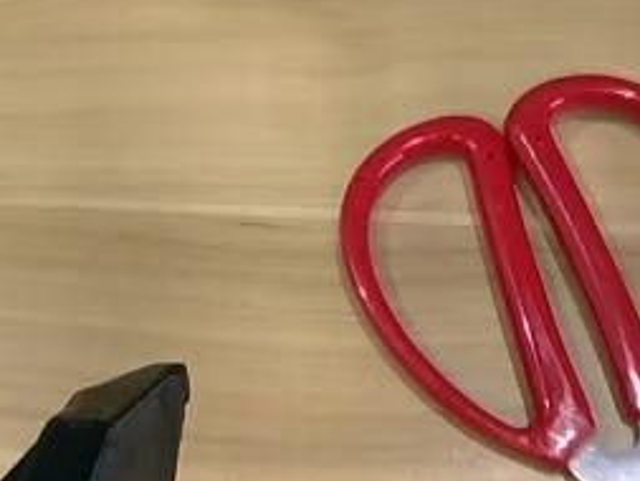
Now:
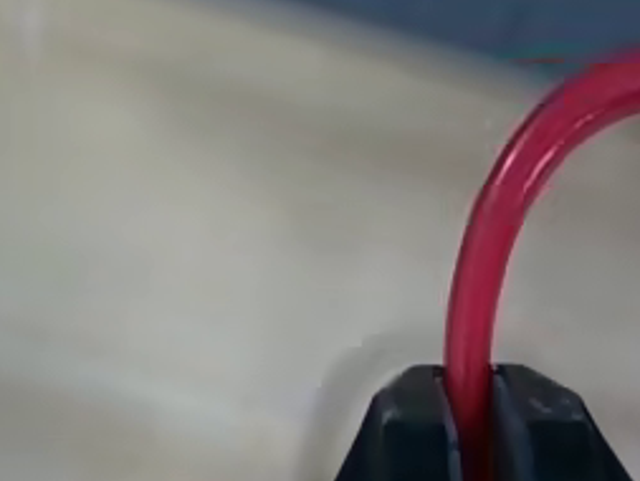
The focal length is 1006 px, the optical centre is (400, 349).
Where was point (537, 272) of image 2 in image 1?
[550, 40]
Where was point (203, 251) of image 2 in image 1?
[280, 91]
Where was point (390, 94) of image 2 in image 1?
out of view
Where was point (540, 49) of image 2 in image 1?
out of view
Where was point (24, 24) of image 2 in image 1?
out of view
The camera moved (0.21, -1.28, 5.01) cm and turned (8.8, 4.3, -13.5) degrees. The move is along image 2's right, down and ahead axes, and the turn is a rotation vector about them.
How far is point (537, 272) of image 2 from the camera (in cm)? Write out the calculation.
Match in image 1: (550, 40)
Lens distortion: small
Without the rotation = (550, 40) rotated by (-8.8, -4.3, 13.5) degrees = (518, 236)
Shift in y = 236 - 272 = -36 px
Pixels from centre = 236 - 349 = -113 px
Depth = (focal length · move down - pixels from centre · move ahead) / shift = (1006 · (-1.28) - (-113) · 5.01) / (-36) = (-1287.68 - (-566.13)) / (-36) = -721.55 / (-36) = 20.0 cm
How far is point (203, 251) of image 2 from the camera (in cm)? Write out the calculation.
Match in image 1: (280, 91)
Lens distortion: small
Without the rotation = (280, 91) rotated by (-8.8, -4.3, 13.5) degrees = (253, 219)
Shift in x = 253 - 203 = 50 px
Pixels from centre = 253 - 400 = -147 px
Depth = (focal length · move right - pixels from centre · move ahead) / shift = (1006 · 0.21 - (-147) · 5.01) / 50 = (211.26 - (-736.47)) / 50 = 947.73 / 50 = 19.0 cm
